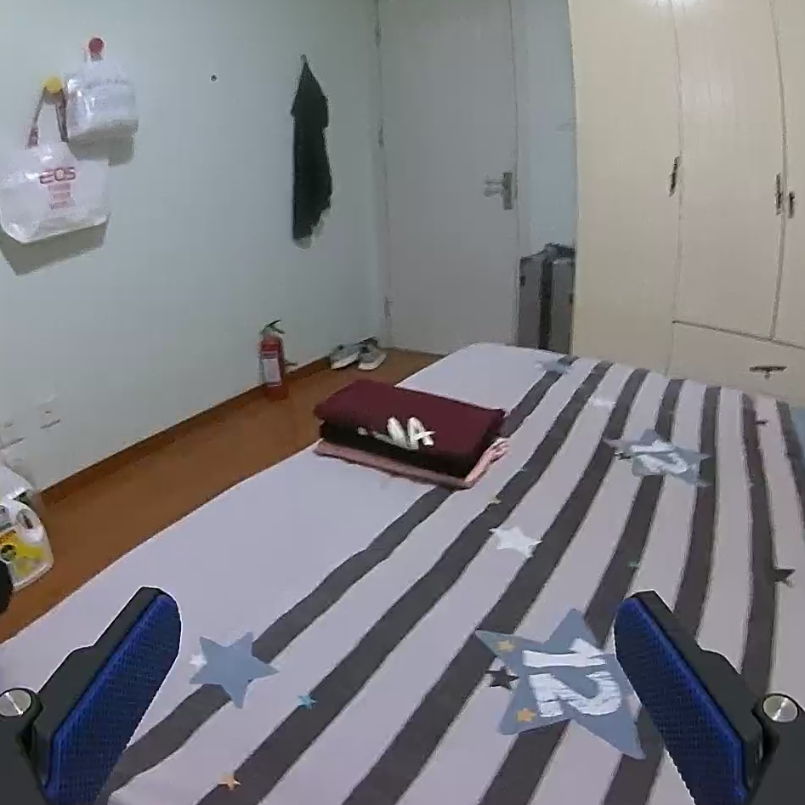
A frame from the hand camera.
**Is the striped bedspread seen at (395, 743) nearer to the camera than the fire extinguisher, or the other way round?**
The striped bedspread

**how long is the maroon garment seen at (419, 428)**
~0.301 m

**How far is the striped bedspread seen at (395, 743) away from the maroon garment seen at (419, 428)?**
~0.522 m

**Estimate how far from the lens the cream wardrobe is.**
~1.192 m

